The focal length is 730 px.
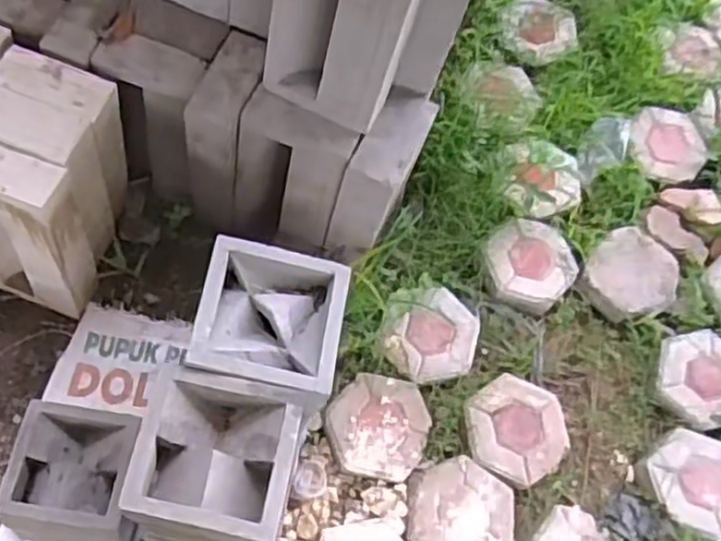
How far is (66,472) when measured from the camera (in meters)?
1.145

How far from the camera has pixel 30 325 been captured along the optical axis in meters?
1.422

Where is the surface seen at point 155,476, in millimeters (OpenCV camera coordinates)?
(-271, 273, 932)

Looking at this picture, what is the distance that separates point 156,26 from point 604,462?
1.188 metres

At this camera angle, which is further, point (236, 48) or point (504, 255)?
point (504, 255)

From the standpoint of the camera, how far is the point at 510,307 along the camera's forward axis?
1.568 m

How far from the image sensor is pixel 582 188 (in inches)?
65.65

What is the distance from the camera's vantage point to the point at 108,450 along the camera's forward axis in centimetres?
120.9

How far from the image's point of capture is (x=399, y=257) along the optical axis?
4.989ft

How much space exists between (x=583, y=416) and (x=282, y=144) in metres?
0.818

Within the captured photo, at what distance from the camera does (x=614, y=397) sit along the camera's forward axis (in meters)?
1.558

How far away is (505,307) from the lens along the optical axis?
1.567 m

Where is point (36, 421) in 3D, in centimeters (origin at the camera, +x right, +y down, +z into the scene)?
(-54.3, 25.3, 116.2)

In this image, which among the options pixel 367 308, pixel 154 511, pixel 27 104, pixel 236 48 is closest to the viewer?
pixel 154 511

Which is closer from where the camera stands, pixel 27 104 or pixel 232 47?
pixel 27 104

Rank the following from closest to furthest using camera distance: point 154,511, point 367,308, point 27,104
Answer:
point 154,511
point 27,104
point 367,308

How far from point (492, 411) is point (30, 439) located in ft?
2.798

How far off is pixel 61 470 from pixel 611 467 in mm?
1045

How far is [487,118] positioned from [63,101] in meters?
0.894

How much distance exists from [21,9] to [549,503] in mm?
1326

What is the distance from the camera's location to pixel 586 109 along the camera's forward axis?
1722mm

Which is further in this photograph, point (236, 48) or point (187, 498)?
point (236, 48)

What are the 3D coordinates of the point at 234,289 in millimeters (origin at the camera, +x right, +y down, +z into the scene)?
(-183, 28, 1042)
